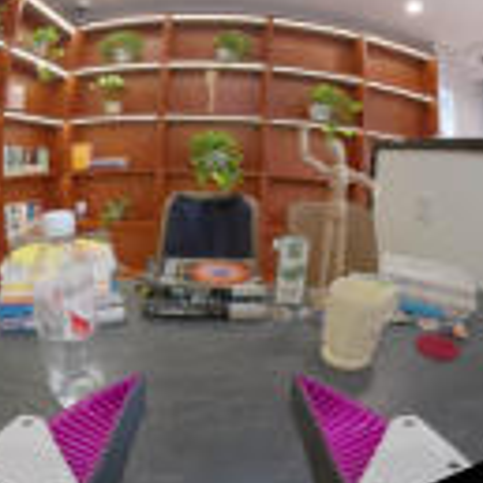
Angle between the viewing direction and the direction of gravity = 77°
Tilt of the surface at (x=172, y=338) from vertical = 90°
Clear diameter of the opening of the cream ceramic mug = 3.3 inches
